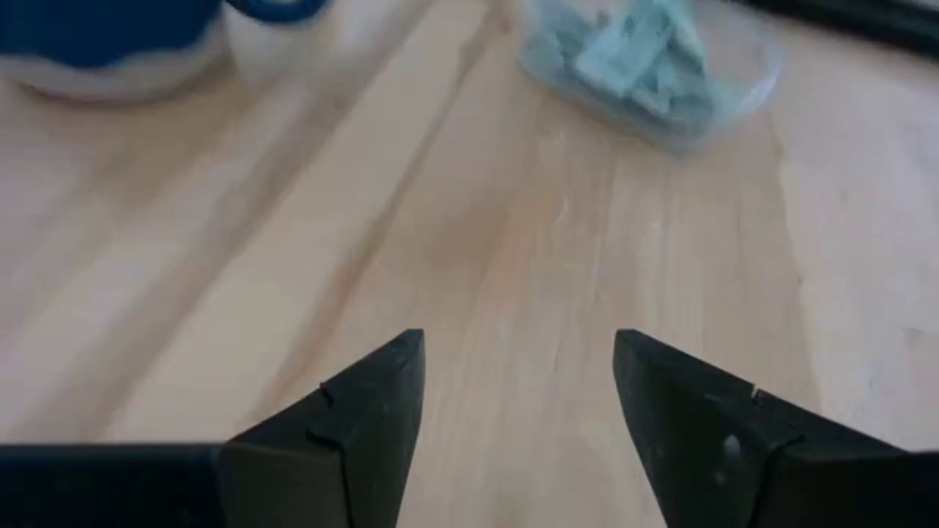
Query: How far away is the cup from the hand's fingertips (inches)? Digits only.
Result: 8.8
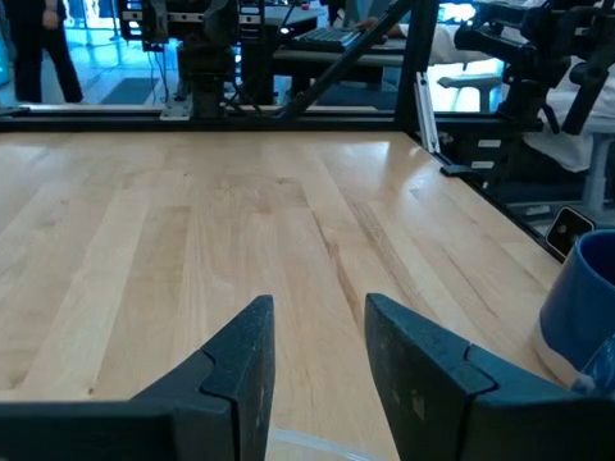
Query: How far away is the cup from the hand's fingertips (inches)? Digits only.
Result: 8.9
